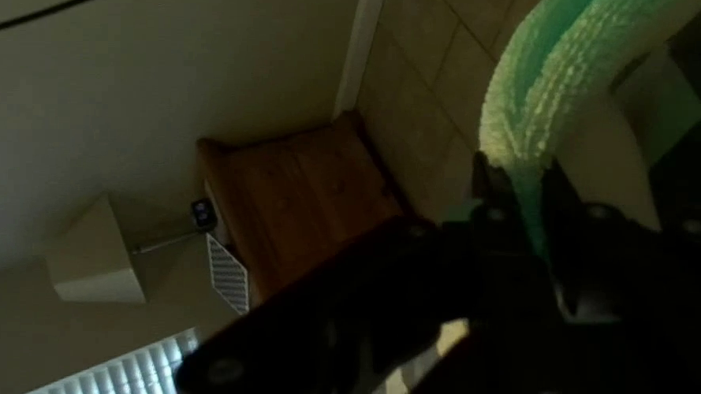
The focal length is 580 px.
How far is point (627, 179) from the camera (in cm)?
17.9
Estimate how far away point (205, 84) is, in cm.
204.4
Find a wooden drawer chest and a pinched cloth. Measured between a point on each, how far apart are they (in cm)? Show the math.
Wooden drawer chest: pixel (292, 197), depth ≈ 224.8 cm
Pinched cloth: pixel (599, 8), depth ≈ 16.9 cm
Offset across the image ≈ 63.5 cm
Depth offset = 224.8 - 16.9 = 207.9 cm
Distance = sqrt(offset across the image^2 + depth offset^2) = sqrt(63.5^2 + 207.9^2) = 217.4 cm
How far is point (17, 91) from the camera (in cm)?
169.5
